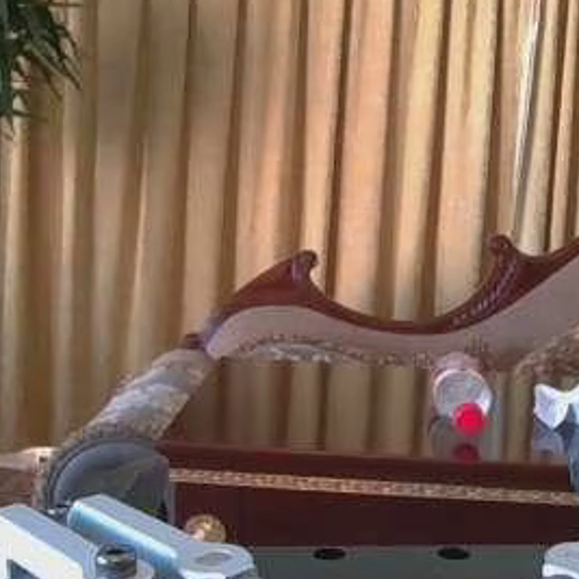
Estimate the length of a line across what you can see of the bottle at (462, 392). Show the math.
Actual size: about 6.9 cm
Edges: (432, 392), (491, 392)
Apparent size = 491 - 432 = 59 px
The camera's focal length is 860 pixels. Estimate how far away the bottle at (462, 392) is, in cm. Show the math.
Distance = focal length * actual size / apparent size = 860 * 6.9 / 59 = 100.6 cm
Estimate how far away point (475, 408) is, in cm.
94.7
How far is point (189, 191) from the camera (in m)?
3.00
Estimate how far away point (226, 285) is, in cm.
299.9
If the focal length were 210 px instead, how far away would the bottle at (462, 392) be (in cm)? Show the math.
Distance = focal length * actual size / apparent size = 210 * 6.9 / 59 = 24.6 cm
